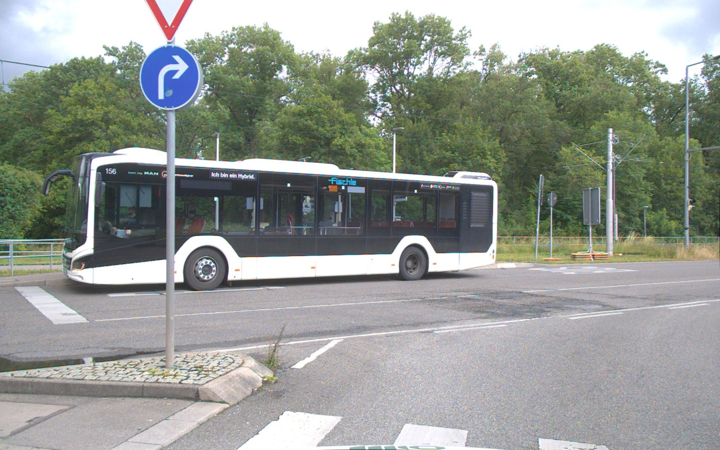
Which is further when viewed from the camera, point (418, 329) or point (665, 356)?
point (418, 329)

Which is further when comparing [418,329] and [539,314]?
[539,314]

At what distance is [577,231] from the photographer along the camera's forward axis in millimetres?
58795

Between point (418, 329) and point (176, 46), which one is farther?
point (418, 329)

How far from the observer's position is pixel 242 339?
26.9 feet

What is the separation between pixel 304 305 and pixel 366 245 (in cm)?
474

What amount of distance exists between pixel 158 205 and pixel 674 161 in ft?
209

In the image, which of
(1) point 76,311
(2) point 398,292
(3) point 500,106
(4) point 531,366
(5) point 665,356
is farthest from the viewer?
(3) point 500,106

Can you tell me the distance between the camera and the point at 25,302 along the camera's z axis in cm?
1157

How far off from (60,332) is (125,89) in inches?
2232

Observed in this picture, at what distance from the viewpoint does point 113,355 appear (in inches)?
281

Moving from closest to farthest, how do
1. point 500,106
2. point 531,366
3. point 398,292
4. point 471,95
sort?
point 531,366 → point 398,292 → point 500,106 → point 471,95

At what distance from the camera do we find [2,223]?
32.7 metres

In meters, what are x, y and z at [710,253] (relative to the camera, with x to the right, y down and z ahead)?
(18.37, 1.65, 32.30)

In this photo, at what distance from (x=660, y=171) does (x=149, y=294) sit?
62436 millimetres

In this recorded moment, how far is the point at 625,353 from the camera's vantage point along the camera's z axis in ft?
24.9

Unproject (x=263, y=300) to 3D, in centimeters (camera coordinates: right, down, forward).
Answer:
(-207, 154, 1225)

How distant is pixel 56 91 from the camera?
60959mm

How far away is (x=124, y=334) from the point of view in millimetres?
8393

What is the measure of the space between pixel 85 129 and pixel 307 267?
1797 inches

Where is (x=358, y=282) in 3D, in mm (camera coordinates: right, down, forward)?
(-207, 1569, 16297)

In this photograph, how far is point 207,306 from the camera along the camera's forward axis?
1139cm

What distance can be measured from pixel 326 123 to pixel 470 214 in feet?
84.5
